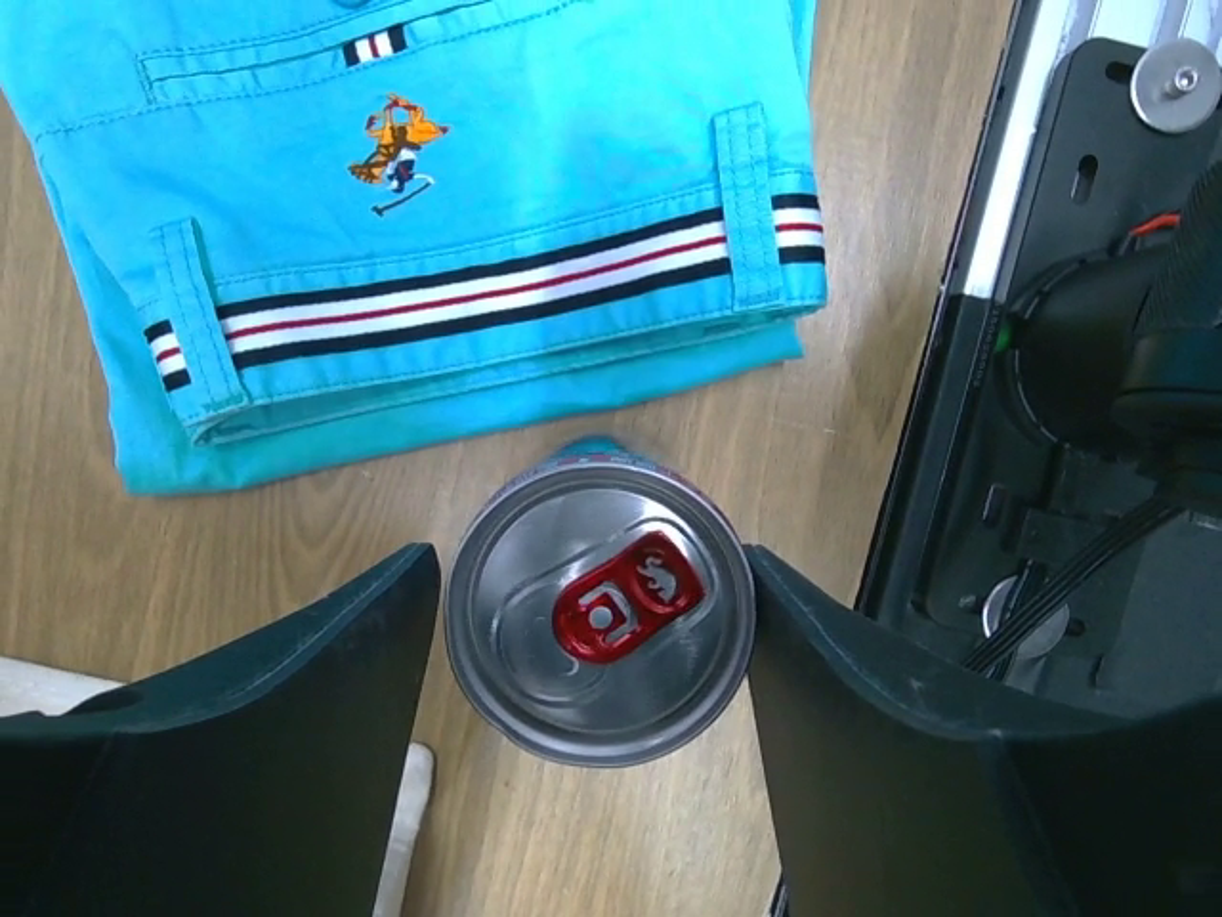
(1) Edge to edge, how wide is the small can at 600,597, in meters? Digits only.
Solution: 0.054
